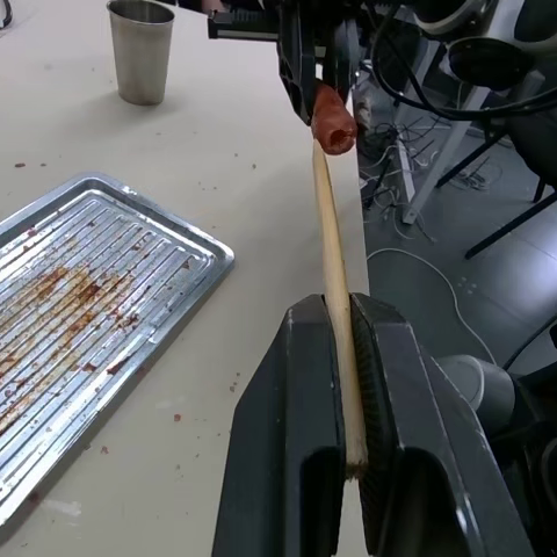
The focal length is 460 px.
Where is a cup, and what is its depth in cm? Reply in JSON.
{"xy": [139, 23], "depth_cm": 40.4}
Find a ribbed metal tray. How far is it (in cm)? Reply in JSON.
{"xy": [63, 302], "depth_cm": 27.4}
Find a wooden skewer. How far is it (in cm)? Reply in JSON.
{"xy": [335, 287], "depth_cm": 10.0}
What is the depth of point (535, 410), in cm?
43.1
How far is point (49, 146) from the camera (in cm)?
37.6
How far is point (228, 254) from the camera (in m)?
0.332
